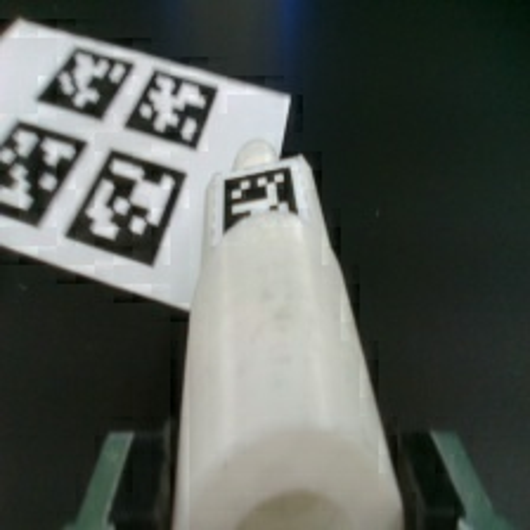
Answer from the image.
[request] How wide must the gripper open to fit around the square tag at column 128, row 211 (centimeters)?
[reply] 4 cm
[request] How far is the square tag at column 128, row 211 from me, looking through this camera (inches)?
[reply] 7 in
